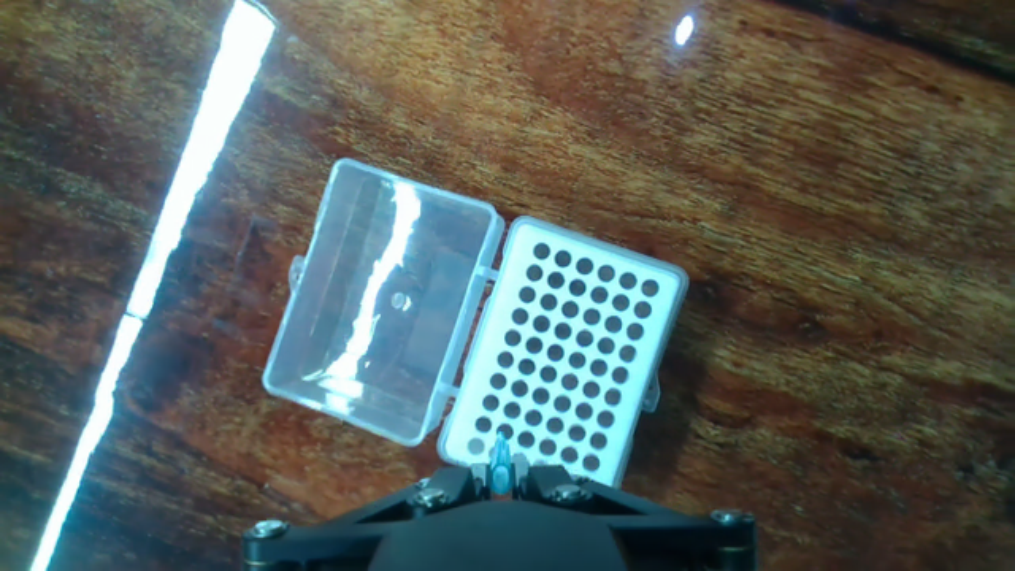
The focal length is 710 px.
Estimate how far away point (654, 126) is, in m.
0.38
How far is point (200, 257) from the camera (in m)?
0.39
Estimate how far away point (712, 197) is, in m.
0.38
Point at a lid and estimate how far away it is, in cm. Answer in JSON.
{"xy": [365, 359], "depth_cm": 38.7}
